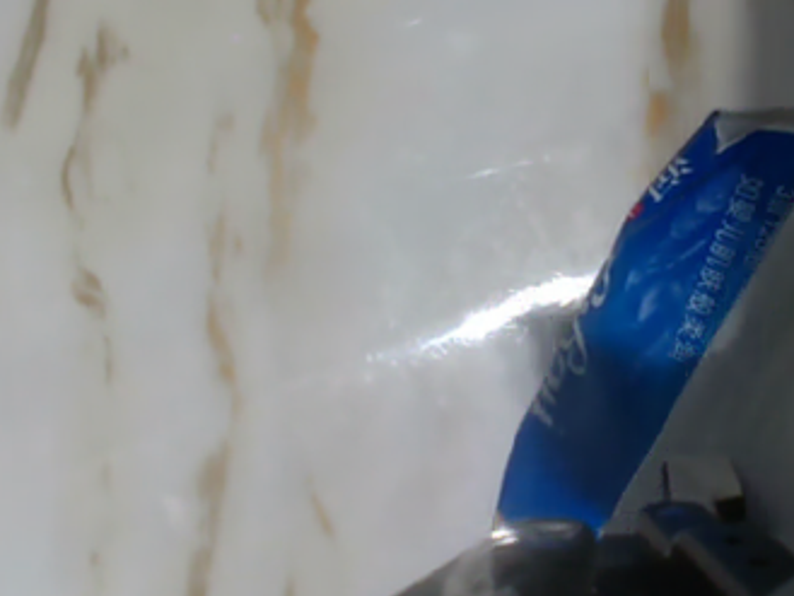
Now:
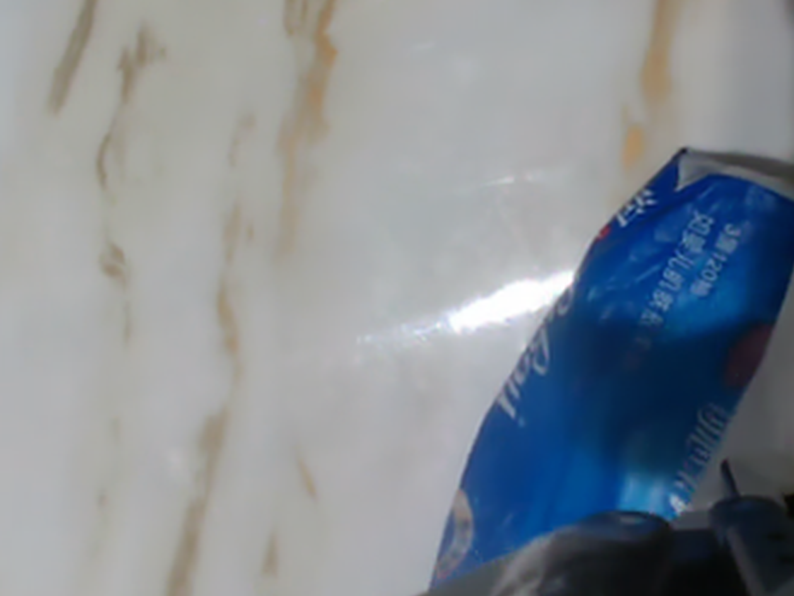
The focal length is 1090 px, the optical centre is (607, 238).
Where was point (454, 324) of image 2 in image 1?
[475, 328]
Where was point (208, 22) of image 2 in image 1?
[174, 15]
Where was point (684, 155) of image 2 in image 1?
[718, 117]
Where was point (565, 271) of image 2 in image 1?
[595, 258]
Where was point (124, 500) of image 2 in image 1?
[119, 556]
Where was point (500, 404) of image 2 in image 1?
[535, 413]
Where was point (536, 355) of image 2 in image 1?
[572, 354]
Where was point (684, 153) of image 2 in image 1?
[717, 115]
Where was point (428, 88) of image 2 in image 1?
[424, 68]
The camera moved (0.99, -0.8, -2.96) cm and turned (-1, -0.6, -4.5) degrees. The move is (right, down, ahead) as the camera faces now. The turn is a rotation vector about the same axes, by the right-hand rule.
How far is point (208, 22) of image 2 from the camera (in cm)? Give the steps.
Same point in image 1: (174, 15)
Lens distortion: small
Corrected for the turn = (174, 15) rotated by (1, 0.6, 4.5) degrees = (205, -37)
Disparity in y = -37 - 22 = -59 px
Pixels from centre = -37 - 238 = -275 px
Depth = (focal length * move down - pixels from centre * move ahead) / disparity = (1090 * (-0.8) - (-275) * (-2.96)) / (-59) = (-872 - 814) / (-59) = -1686 / (-59) = 28.6 cm
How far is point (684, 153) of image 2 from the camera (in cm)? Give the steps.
Same point in image 1: (717, 115)
Lens distortion: small
Corrected for the turn = (717, 115) rotated by (1, 0.6, 4.5) degrees = (739, 105)
Disparity in x = 739 - 684 = 55 px
Pixels from centre = 739 - 607 = 132 px
Depth = (focal length * move right - pixels from centre * move ahead) / disparity = (1090 * 0.99 - 132 * (-2.96)) / 55 = (1079.1 - (-390.72)) / 55 = 1469.82 / 55 = 26.7 cm
